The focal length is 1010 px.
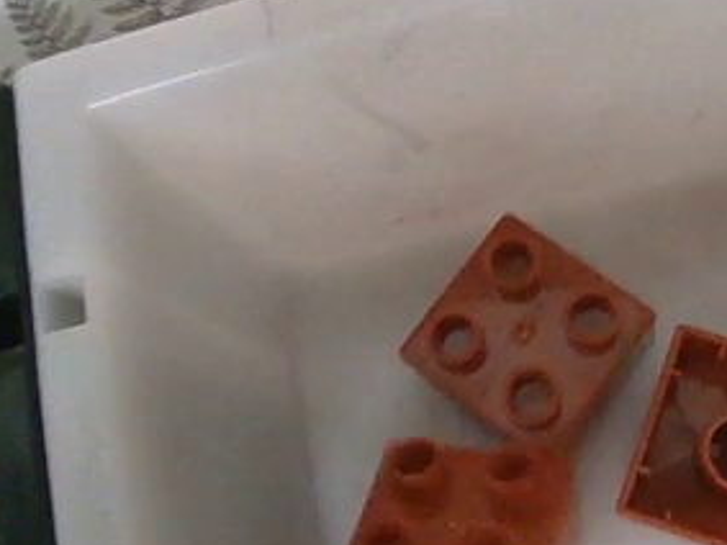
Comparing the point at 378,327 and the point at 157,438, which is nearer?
the point at 157,438

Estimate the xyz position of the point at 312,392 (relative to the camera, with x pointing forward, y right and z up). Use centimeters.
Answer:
(19.4, -1.0, -2.3)

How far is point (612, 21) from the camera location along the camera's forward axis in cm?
13.3

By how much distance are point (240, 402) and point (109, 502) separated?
1.66 inches

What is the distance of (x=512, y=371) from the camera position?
0.541ft

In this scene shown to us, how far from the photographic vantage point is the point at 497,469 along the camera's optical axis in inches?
6.24

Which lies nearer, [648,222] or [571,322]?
[571,322]

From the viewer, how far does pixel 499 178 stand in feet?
0.56

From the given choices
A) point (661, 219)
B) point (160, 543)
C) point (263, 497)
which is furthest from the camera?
point (661, 219)

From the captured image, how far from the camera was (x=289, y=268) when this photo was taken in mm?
193

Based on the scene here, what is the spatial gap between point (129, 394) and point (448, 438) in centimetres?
7.8

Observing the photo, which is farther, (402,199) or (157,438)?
(402,199)

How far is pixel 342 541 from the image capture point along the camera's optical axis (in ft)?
0.60

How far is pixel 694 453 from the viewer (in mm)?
157

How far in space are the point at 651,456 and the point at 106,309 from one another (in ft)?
0.29

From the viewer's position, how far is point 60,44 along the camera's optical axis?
0.778 feet

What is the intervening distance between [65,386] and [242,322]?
4.9cm

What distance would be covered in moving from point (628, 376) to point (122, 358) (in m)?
0.10

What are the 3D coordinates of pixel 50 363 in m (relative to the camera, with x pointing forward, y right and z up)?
(0.126, -0.039, -0.012)

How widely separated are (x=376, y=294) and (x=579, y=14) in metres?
0.08

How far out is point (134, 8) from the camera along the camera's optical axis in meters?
0.23

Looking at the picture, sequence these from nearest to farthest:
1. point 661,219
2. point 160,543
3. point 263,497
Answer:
point 160,543 < point 263,497 < point 661,219

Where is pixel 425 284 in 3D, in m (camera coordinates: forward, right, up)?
(0.193, 0.012, -0.003)
